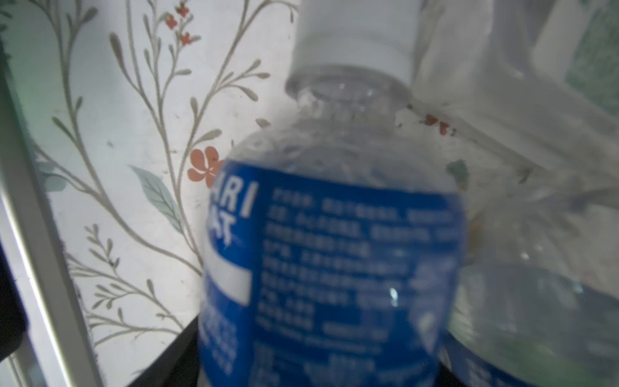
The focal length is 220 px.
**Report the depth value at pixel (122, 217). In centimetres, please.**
9.2 cm

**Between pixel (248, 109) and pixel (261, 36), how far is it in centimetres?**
2.8 cm

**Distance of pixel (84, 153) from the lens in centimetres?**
8.7 cm

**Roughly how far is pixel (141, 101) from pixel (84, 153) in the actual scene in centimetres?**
3.1 cm

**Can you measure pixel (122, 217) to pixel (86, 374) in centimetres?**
7.2 cm

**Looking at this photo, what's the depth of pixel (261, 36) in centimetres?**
8.9 cm

